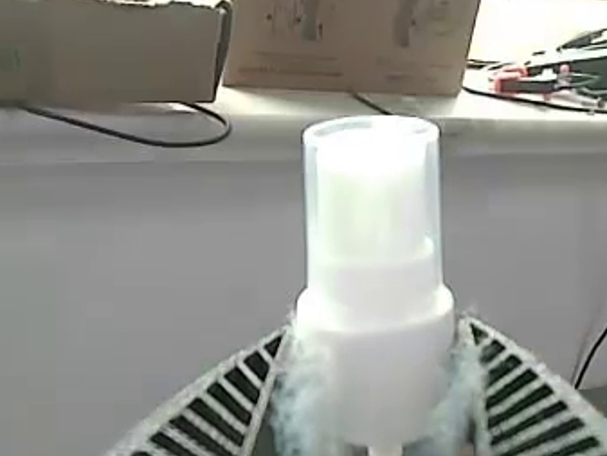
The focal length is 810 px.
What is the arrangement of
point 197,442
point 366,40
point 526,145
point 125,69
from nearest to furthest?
point 197,442, point 125,69, point 366,40, point 526,145

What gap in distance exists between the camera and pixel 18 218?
1.373 ft

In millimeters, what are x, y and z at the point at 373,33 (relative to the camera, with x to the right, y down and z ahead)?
(38, -104, 435)

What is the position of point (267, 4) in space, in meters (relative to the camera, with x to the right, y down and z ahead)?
(-0.018, -0.112, 0.409)

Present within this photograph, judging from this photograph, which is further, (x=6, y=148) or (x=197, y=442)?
(x=6, y=148)

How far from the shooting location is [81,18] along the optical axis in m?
0.314

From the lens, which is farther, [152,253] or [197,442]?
[152,253]

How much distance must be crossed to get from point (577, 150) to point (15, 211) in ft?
1.118

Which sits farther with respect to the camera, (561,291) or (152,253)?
(561,291)

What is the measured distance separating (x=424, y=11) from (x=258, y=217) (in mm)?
148

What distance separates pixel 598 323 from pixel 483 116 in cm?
26.7

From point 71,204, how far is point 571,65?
11.65 inches

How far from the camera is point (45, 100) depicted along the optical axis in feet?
1.102

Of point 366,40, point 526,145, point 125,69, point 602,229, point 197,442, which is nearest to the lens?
point 197,442

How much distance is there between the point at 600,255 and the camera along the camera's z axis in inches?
24.02

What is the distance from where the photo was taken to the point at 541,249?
0.583 metres

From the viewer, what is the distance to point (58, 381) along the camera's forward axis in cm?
47.6

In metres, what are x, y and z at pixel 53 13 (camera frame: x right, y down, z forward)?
(-0.093, -0.080, 0.308)

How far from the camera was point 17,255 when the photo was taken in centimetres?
43.1

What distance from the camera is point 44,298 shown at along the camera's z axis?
451 millimetres

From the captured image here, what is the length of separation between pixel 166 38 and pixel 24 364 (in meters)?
0.227

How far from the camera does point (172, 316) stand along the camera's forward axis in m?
0.483

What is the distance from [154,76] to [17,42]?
5.6 centimetres
